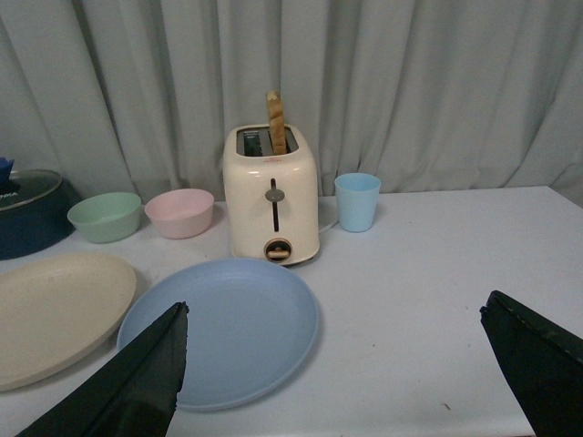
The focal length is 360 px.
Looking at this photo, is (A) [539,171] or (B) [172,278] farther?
(A) [539,171]

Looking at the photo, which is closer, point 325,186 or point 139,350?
point 139,350

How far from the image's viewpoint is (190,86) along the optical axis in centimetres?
58.7

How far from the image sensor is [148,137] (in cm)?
64.4

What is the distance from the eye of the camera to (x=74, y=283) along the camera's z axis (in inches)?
20.14

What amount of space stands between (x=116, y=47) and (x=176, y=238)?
1.030ft

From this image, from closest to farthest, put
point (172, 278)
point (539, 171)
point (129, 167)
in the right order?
point (172, 278) → point (129, 167) → point (539, 171)

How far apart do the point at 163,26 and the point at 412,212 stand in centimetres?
52.3

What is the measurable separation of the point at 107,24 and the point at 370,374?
602 mm

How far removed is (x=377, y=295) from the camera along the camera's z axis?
485mm

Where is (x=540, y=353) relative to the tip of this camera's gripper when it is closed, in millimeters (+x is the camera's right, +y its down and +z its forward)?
(47, 6, -21)

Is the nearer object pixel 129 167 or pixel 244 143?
pixel 244 143

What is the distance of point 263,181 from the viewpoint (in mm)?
465

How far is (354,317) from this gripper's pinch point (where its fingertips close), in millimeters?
371

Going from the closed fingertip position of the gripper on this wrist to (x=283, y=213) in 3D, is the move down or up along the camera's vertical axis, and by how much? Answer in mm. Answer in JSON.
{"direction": "up", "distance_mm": 35}

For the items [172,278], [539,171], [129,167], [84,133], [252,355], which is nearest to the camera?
[252,355]

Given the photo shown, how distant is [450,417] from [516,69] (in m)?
0.58

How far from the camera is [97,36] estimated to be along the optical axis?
546 millimetres

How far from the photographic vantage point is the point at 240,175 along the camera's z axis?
0.47 m

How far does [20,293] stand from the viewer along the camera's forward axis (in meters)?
0.49

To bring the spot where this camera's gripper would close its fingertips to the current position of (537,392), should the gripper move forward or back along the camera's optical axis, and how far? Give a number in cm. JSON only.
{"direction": "back", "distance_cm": 1.9}

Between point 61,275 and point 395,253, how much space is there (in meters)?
0.50

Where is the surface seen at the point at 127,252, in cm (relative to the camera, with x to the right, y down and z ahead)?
(-26.8, 4.8, 58.7)

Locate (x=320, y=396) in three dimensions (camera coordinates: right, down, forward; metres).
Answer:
(0.028, 0.172, 0.358)

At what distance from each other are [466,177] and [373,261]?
13.27 inches

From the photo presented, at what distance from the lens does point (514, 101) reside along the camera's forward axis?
2.135 feet

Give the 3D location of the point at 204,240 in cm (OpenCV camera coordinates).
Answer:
(-14.8, 3.0, 61.3)
